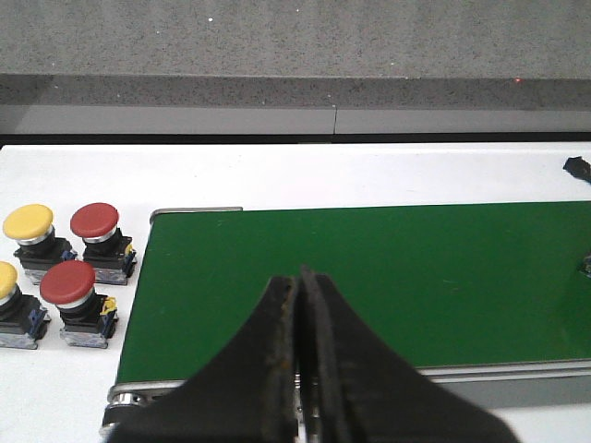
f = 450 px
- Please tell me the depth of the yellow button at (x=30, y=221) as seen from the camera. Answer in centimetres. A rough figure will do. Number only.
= 37
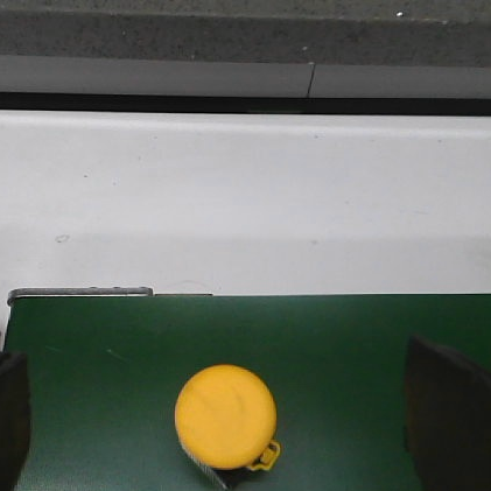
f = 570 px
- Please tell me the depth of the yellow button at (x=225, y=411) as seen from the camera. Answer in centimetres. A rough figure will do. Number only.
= 24
